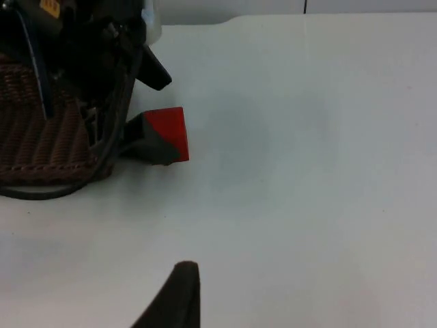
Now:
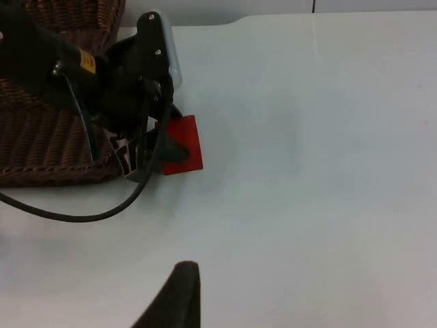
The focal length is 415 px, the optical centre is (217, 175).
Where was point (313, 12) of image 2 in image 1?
[304, 12]
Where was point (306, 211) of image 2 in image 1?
[298, 210]
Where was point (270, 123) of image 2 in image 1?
[261, 122]
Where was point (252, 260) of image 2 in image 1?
[243, 260]
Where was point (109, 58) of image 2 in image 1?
moved
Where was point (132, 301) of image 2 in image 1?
[121, 301]
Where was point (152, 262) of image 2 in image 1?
[142, 261]
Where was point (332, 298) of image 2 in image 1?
[323, 297]
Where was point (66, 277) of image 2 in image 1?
[55, 277]
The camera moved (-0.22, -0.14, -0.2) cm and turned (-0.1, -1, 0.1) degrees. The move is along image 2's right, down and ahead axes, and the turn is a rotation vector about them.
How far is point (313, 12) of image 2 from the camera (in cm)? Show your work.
Match in image 1: (304, 12)
Lens distortion: small
Without the rotation = (304, 12) rotated by (0.1, 1, -0.1) degrees = (311, 10)
Parallax in x = 311 - 313 = -2 px, too small to triangulate
Depth by eye ≈ 71.8 cm
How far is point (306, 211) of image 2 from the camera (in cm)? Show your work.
Match in image 1: (298, 210)
Lens distortion: small
Without the rotation = (298, 210) rotated by (0.1, 1, -0.1) degrees = (306, 209)
Parallax in y = 209 - 211 = -2 px, too small to triangulate
Depth by eye ≈ 46.2 cm
